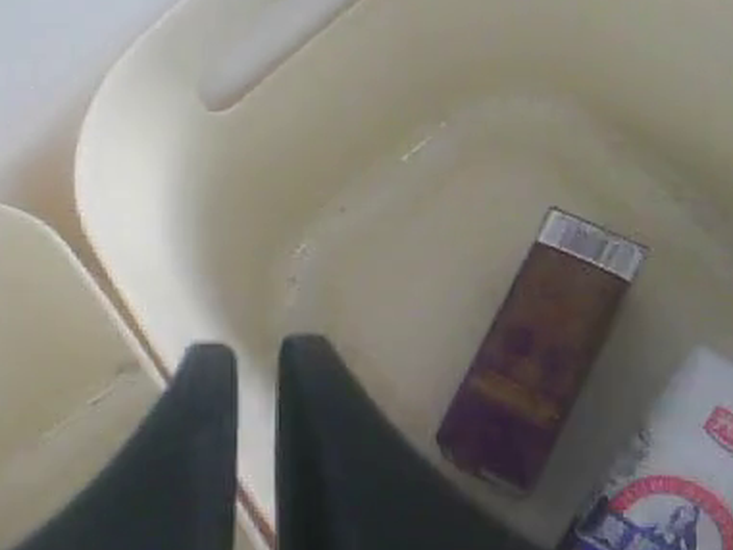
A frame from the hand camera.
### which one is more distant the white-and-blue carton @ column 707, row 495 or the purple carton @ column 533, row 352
The purple carton is deeper.

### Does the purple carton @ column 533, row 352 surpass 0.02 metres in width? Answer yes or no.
Yes.

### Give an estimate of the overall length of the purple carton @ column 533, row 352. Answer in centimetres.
I make the purple carton @ column 533, row 352 about 9.0 centimetres.

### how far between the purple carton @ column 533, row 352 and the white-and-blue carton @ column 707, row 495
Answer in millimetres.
Close to 66 millimetres.

